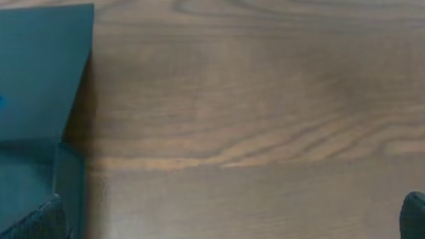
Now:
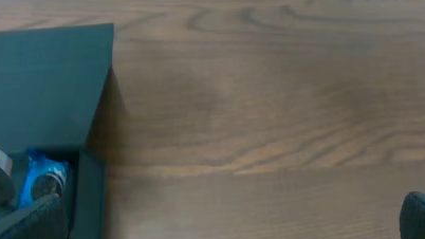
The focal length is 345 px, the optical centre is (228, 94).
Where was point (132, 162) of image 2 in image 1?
[114, 153]
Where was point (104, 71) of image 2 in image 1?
[83, 57]
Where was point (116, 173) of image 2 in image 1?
[97, 166]
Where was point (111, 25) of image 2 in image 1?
[91, 6]
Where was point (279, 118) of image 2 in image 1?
[269, 108]
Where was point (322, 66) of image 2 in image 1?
[316, 53]
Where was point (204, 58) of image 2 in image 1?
[191, 43]
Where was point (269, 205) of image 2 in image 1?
[257, 199]
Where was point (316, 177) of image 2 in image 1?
[307, 170]
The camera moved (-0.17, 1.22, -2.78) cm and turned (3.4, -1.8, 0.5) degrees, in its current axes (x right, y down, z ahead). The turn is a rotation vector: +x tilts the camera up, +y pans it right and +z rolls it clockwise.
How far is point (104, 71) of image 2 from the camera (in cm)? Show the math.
Match in image 1: (83, 57)
Lens distortion: small
With the camera's turn undone = (83, 57) rotated by (-3.4, 1.8, -0.5) degrees = (96, 79)
Disparity in x = 96 - 104 = -8 px, too small to triangulate
Estimated depth ≈ 52.7 cm
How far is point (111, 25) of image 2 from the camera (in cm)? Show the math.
Match in image 1: (91, 6)
Lens distortion: small
With the camera's turn undone = (91, 6) rotated by (-3.4, 1.8, -0.5) degrees = (104, 30)
Disparity in x = 104 - 111 = -7 px, too small to triangulate
Estimated depth ≈ 58.0 cm
